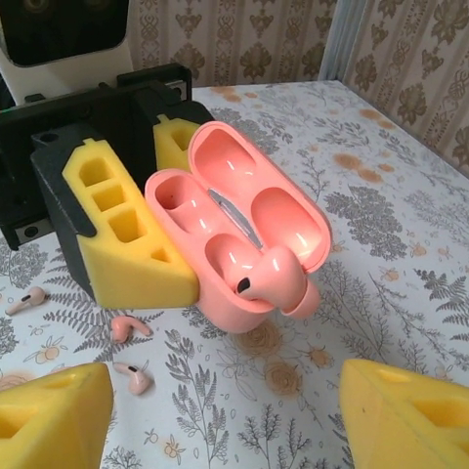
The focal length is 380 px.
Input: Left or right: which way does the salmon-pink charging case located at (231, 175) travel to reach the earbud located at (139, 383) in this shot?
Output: left
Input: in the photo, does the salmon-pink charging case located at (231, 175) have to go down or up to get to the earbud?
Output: down
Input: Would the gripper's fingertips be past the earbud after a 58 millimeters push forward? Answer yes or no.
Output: no
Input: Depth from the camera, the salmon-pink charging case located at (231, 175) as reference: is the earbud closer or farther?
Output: farther
